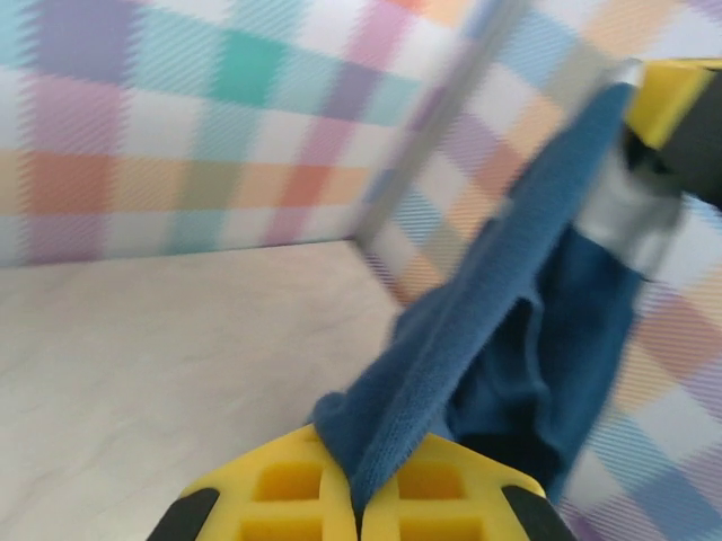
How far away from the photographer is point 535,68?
27.06 inches

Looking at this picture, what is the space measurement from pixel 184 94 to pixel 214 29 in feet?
0.263

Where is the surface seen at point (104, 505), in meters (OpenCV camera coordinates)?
(-0.238, 0.222, 0.417)

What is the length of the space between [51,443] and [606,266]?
1.657 ft

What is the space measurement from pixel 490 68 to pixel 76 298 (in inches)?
28.12

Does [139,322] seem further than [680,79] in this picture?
Yes

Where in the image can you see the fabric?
[496,327]

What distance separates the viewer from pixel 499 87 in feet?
2.403

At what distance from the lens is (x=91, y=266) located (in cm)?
59.4

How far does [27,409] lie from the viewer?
0.442 m

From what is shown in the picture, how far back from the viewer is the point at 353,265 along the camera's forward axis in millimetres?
876

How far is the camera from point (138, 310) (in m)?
0.580

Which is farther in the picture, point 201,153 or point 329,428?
point 201,153

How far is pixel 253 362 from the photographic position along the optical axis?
60.8cm

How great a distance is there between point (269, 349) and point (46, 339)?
26.8 cm

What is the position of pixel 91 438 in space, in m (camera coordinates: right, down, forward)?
(-0.270, 0.172, 0.451)

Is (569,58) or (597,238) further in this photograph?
(569,58)

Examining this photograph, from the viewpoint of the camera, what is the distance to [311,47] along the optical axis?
560 mm
